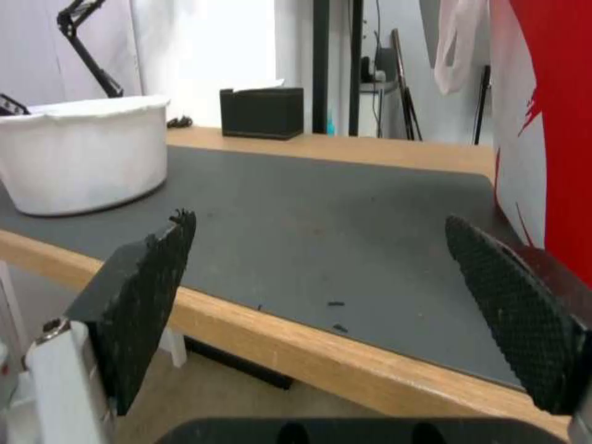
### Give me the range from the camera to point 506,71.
26.7 cm

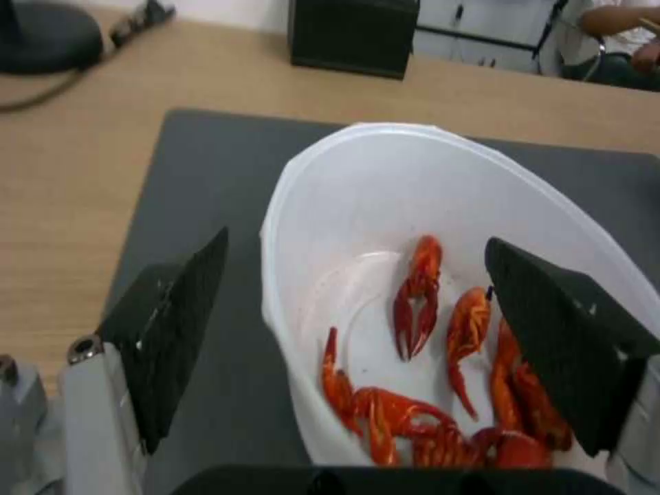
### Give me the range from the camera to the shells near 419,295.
27.8 cm

